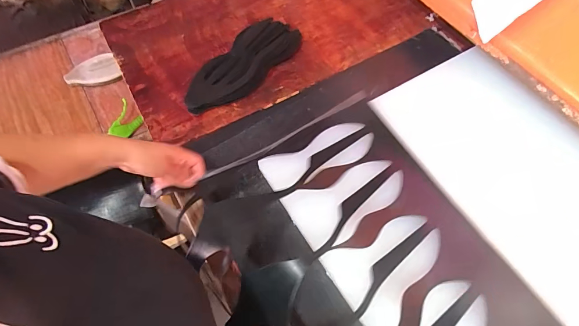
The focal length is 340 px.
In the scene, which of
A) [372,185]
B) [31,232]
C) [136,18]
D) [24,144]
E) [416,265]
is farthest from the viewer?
[136,18]

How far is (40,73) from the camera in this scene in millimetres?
977

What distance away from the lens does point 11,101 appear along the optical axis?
946 mm

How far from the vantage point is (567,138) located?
0.530m

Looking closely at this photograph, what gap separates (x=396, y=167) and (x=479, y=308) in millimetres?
225

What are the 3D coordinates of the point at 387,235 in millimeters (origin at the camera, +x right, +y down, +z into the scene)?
(138, 102, 470)

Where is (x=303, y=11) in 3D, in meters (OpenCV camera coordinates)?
(0.033, -0.350, 0.787)

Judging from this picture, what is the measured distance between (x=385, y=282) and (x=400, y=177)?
0.167 metres

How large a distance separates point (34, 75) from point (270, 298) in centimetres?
102.1

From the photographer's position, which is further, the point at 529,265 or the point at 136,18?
the point at 136,18

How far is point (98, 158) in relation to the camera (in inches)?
17.32

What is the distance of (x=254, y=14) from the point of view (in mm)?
776

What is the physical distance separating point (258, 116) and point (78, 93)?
2.106 feet

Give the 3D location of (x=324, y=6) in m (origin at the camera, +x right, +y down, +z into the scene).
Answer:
(0.082, -0.366, 0.795)

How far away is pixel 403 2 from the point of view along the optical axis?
77.5cm

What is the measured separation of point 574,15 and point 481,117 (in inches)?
7.44

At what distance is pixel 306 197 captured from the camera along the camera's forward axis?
20.20 inches

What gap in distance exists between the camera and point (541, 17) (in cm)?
49.7

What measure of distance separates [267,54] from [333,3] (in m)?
0.251

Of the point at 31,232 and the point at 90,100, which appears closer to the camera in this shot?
the point at 31,232

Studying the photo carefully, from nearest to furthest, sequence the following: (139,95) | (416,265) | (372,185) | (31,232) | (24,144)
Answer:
(31,232)
(24,144)
(416,265)
(372,185)
(139,95)

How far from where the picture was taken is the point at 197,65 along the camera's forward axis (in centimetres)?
69.4
